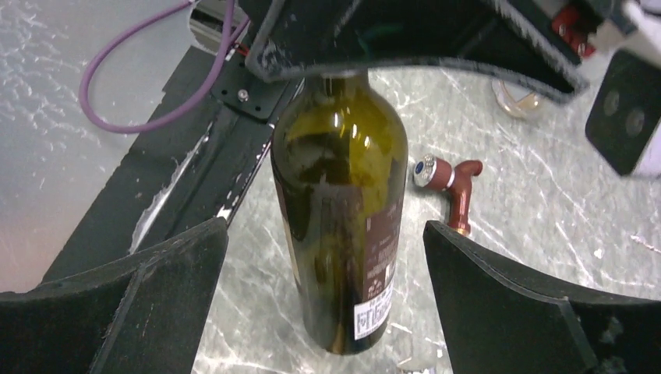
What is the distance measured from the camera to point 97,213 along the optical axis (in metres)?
0.31

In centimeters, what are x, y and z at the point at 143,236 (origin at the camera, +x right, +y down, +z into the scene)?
(-18.2, 4.8, 31.8)

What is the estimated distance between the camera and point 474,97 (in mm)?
457

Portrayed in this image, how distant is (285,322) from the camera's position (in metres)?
0.33

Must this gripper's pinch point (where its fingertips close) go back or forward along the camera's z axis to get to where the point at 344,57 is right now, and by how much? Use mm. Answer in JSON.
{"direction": "back", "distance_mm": 21}

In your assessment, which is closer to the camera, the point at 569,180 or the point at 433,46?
the point at 433,46

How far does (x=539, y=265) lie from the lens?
1.346 feet

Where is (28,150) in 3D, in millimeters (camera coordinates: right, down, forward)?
(-291, -33, 315)

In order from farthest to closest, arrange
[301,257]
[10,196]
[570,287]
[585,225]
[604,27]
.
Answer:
[585,225] > [10,196] > [301,257] > [604,27] > [570,287]

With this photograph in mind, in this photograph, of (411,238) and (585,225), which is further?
(585,225)

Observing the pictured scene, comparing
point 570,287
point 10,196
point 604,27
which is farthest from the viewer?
point 10,196

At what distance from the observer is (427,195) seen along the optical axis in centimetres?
40.1

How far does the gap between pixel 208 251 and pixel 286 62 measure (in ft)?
0.26

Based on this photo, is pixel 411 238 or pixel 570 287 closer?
pixel 570 287

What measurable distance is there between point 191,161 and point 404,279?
10.14 inches

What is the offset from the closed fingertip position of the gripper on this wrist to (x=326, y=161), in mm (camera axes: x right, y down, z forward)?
(1, -29, 5)

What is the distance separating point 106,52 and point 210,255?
1.117 feet

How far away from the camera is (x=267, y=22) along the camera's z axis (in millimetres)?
128

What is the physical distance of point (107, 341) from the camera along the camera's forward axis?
7.3 cm

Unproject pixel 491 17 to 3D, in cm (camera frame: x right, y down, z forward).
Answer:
(4.8, -5.2, 10.4)

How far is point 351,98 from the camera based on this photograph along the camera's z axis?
0.15m

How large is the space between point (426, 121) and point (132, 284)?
0.40 meters

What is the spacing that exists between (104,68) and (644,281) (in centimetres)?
70.0

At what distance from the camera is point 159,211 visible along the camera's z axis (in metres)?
0.33

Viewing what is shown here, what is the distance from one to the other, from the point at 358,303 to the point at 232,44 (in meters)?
0.32

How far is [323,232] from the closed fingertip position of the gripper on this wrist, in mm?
27

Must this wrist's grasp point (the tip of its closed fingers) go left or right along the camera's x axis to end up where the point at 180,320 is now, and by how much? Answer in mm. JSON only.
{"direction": "left", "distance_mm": 44}
